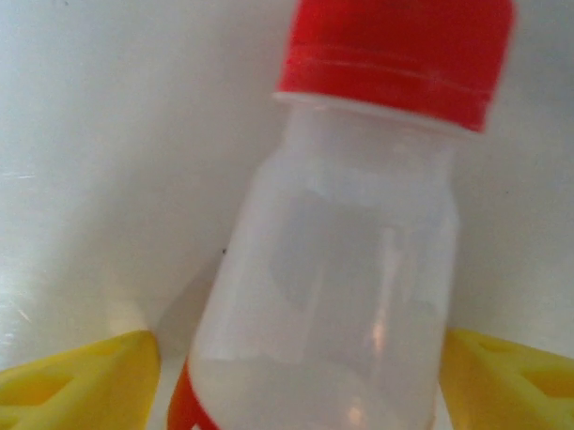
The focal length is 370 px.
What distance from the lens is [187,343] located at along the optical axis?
0.304 feet

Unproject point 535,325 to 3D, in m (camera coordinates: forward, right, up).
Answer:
(0.089, 0.061, -0.027)

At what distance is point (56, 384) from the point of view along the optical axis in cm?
7.2

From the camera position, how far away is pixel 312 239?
0.230 ft

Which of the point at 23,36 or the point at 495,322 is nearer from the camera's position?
the point at 23,36

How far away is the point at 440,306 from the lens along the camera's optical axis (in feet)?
0.281

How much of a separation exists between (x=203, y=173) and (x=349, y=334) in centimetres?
4.4

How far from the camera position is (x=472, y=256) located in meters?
0.082

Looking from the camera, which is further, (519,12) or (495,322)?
(495,322)

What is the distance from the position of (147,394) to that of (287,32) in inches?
3.41

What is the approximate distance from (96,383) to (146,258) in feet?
0.087

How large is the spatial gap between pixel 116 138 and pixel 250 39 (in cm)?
3.3

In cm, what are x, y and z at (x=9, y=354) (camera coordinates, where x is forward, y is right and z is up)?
(9.5, -7.1, -3.6)

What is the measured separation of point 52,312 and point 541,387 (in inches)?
4.27

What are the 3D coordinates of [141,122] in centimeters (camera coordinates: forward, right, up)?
(7.2, -2.9, 1.8)

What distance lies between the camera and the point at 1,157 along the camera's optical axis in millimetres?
75

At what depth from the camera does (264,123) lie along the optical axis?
0.236 ft

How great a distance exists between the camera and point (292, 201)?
0.234 feet

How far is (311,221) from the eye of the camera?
7.0 centimetres

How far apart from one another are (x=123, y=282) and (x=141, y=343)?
1.5 centimetres
